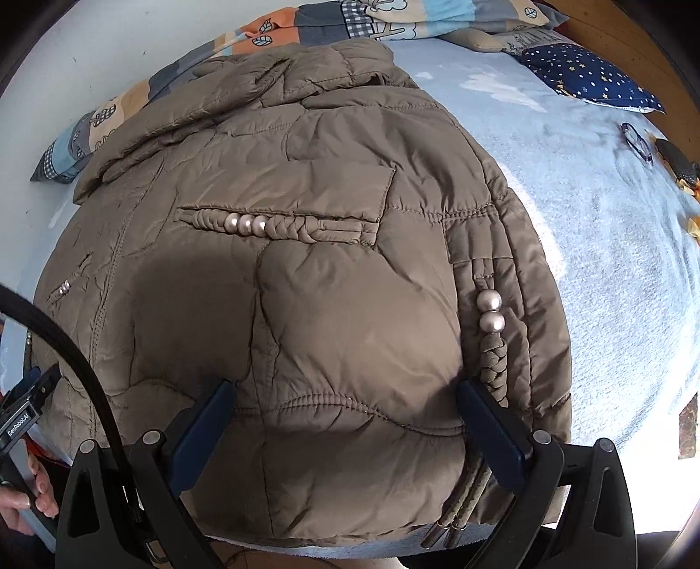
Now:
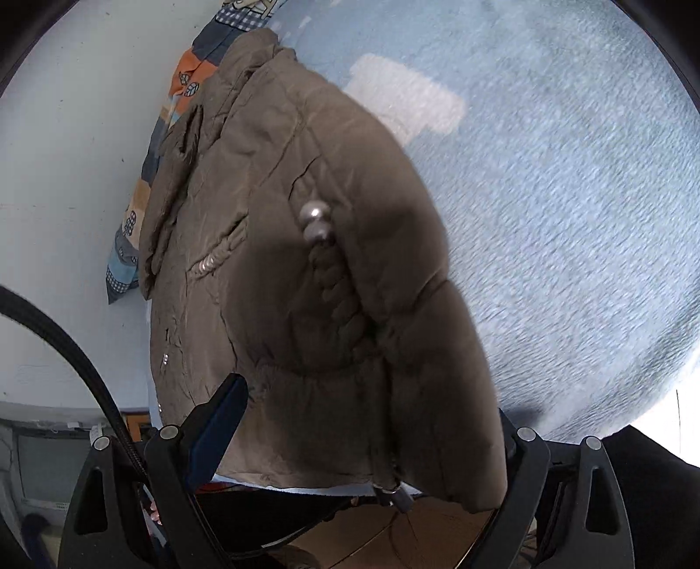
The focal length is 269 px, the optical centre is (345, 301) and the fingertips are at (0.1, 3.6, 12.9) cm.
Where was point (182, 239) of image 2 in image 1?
[183, 166]
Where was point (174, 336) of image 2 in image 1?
[99, 271]
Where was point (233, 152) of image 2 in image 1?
[357, 140]
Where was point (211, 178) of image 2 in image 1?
[285, 135]
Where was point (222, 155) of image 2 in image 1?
[334, 131]
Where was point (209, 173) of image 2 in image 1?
[282, 129]
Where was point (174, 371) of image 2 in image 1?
[75, 314]
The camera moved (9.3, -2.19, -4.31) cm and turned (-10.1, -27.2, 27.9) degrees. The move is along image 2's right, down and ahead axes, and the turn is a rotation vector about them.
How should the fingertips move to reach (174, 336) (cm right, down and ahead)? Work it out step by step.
In image 1: (99, 271)
Lens distortion: too large to triangulate
Depth ≈ 27.4 cm
Right of the camera ≈ -20.4 cm
Down from the camera ≈ 4.2 cm
Offset = (right, down, depth) - fingertips = (-20.4, 4.2, 27.4) - (0.1, 3.6, 12.9) = (-20.5, 0.6, 14.5) cm
If I closed now, would that point be between the fingertips? no
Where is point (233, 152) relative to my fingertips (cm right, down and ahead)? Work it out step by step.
In image 1: (357, 140)
Lens distortion: too large to triangulate
Depth ≈ 16.8 cm
Right of the camera ≈ -8.4 cm
Down from the camera ≈ -11.2 cm
Offset = (right, down, depth) - fingertips = (-8.4, -11.2, 16.8) - (0.1, 3.6, 12.9) = (-8.5, -14.8, 3.9) cm
If I closed now, would that point be between the fingertips? no
